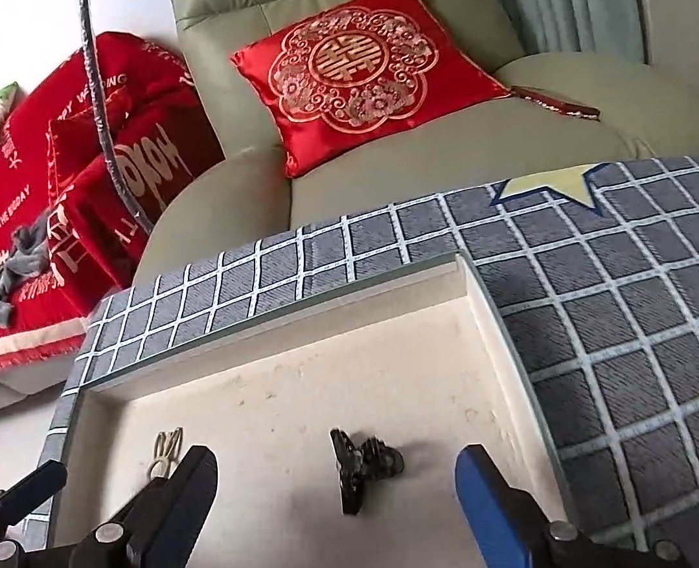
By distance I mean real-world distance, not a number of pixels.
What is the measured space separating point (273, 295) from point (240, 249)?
7.9 centimetres

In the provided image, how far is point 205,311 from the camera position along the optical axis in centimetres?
31.2

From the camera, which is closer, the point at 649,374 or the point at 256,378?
the point at 649,374

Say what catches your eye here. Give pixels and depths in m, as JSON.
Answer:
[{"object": "cream clip", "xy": [166, 454], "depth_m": 0.216}, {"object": "black clip", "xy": [362, 467], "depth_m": 0.162}, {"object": "tray wall", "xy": [280, 308], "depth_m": 0.229}]

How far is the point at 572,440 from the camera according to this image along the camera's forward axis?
15.0 centimetres

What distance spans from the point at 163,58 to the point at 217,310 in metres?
1.25

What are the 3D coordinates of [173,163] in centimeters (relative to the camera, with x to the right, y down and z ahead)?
(-47.0, -34.4, 98.1)

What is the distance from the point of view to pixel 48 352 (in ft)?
2.88

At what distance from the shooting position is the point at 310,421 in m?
0.20

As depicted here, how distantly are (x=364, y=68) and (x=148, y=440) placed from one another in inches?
25.77

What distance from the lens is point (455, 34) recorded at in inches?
29.14

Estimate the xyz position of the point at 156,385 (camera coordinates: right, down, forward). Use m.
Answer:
(-0.137, 0.068, 0.253)

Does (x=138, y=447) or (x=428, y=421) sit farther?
(x=138, y=447)

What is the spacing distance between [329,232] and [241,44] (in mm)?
734

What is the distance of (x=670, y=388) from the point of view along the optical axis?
145 millimetres

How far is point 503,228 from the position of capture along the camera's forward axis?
0.26 m

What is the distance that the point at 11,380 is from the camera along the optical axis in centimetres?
100.8

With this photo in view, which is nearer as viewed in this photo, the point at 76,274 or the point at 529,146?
the point at 529,146
